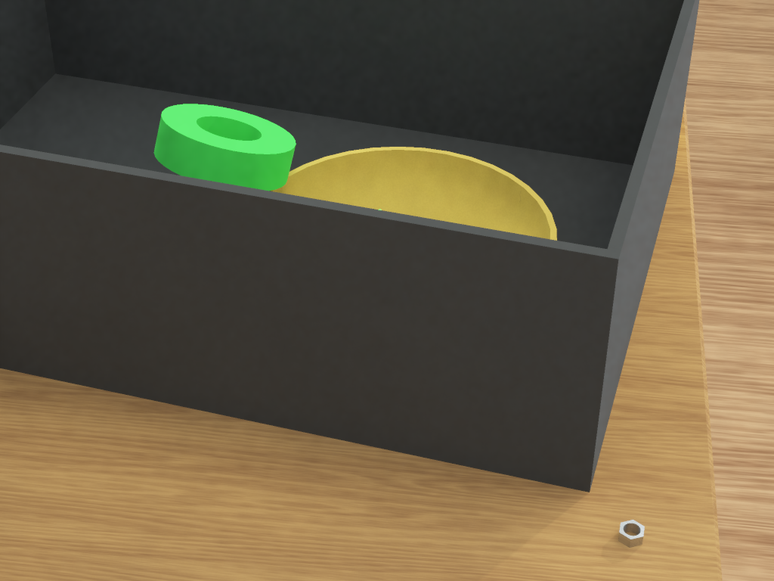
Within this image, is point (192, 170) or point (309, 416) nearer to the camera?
point (309, 416)

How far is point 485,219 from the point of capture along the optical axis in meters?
0.73

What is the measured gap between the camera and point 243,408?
0.64 meters

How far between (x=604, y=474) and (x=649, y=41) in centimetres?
25.7

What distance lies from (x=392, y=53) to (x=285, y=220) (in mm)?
264

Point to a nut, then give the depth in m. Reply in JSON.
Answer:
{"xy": [632, 528], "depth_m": 0.589}

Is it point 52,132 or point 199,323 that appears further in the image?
point 52,132

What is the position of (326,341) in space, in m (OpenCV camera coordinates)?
(-0.025, 0.021, 0.602)

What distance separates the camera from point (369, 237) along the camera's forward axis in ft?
1.85

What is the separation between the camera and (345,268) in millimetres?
576

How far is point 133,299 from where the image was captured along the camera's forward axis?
620 millimetres

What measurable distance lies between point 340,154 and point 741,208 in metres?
1.76

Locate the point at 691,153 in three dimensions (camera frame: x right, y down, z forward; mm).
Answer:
(527, -236, 2524)

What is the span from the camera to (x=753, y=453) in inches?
75.85

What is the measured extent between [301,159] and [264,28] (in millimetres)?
79

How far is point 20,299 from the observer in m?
0.64

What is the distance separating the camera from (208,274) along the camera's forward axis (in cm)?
59.9

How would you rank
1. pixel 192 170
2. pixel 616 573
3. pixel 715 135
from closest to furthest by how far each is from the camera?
pixel 616 573 < pixel 192 170 < pixel 715 135
